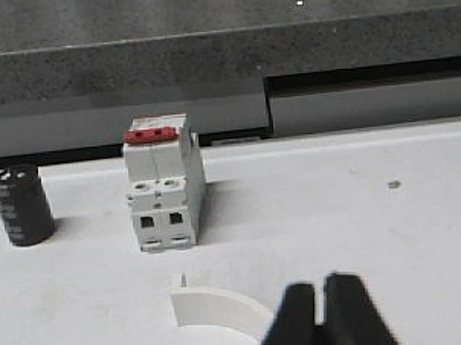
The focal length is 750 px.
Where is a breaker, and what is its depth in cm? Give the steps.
Pixel: (162, 153)
Opposite edges: (161, 117), (170, 248)
Span in the image = √((170 - 161)² + (248 - 117)²) = 131 px
Real span ≈ 8.2 cm
Depth = focal length · real span / span in the image = 750 · 8.2 / 131 = 46.9 cm
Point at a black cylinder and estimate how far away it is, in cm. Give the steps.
Pixel: (16, 187)
Opposite edges: (9, 166), (37, 242)
Span in the image = √((37 - 9)² + (242 - 166)²) = 81 px
Real span ≈ 5.3 cm
Depth = focal length · real span / span in the image = 750 · 5.3 / 81 = 49.1 cm
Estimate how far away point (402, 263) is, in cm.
43.2
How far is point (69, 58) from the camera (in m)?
0.543
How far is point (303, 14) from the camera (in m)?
0.560
